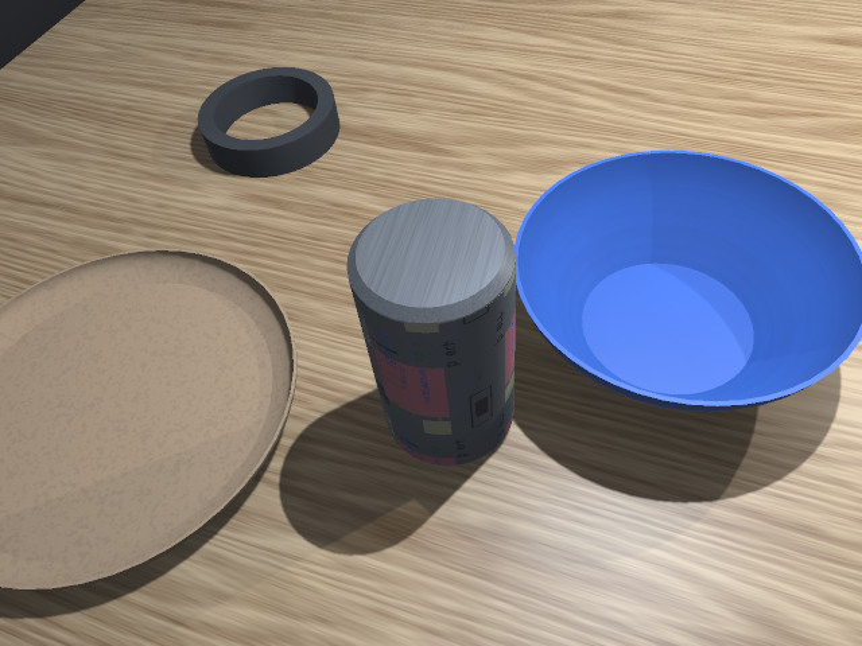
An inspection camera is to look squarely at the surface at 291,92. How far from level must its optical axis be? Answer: 0°
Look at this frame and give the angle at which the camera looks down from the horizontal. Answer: 52°
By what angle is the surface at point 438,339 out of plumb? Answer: 0°
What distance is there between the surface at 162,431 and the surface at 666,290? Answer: 11.2 in
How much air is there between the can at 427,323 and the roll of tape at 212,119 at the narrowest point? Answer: 7.7 in
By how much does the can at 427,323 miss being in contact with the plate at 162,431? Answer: 1.8 in
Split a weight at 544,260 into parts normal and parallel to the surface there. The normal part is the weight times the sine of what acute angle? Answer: 35°
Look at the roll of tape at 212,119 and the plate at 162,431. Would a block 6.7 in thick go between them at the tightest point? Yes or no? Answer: no
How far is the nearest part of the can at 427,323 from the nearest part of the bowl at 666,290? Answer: 0.5 in
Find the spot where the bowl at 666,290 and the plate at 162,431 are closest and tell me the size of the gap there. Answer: 4.8 in
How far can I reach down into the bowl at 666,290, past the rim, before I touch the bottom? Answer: 2.0 in
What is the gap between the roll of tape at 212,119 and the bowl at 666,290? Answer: 7.4 in
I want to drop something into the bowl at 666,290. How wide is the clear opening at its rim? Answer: 6.3 in
